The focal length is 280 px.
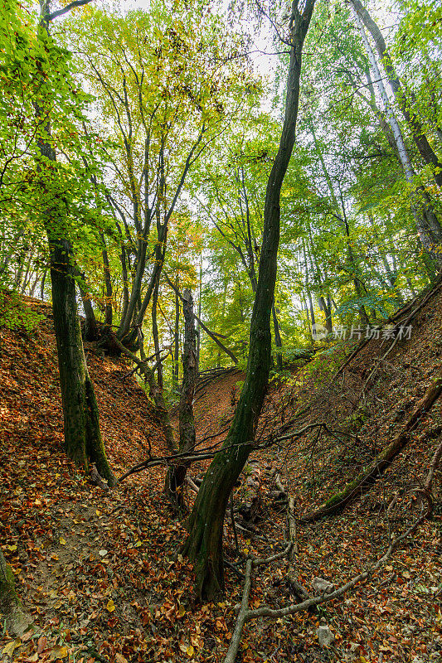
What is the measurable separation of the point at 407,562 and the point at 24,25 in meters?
8.80

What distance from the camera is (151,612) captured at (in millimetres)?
3008

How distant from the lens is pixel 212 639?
2.96 metres

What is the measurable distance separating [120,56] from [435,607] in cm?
1614

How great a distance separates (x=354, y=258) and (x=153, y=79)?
9113mm

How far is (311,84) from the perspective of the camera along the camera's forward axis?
385 inches

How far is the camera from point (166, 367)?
66.0 feet

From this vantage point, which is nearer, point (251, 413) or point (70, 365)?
point (251, 413)

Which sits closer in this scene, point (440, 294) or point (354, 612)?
point (354, 612)

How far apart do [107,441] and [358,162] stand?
1378cm

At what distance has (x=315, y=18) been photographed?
14.2 meters

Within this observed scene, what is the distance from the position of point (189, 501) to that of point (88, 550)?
1.96m

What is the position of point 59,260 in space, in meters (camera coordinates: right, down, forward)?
(-2.83, -1.24, 4.84)

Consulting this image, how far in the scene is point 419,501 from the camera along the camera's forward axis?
4.09 m

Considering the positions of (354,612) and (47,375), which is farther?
(47,375)

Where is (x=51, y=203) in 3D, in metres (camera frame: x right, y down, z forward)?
(-2.49, -1.87, 4.04)

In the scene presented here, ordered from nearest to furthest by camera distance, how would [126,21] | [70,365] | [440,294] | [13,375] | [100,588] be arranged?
[100,588], [70,365], [13,375], [440,294], [126,21]

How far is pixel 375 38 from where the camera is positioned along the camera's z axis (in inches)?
411

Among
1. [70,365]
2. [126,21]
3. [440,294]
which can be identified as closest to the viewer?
[70,365]

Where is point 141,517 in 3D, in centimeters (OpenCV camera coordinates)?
(-123, 287, 426)

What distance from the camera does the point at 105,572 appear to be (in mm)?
3191

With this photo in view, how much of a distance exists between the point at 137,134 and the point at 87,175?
9276mm

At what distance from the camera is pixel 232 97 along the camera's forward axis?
9.22m
